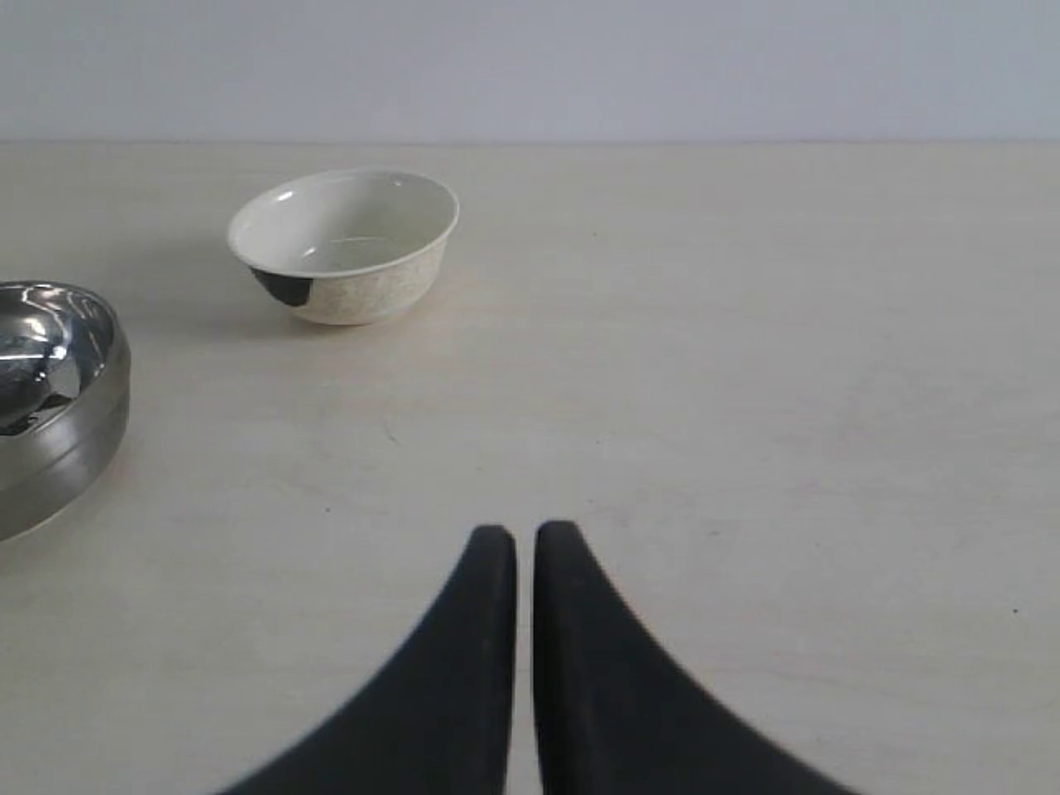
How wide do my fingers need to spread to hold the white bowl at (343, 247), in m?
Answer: Approximately 0.112 meters.
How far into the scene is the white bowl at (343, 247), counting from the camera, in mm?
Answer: That's 502 millimeters.
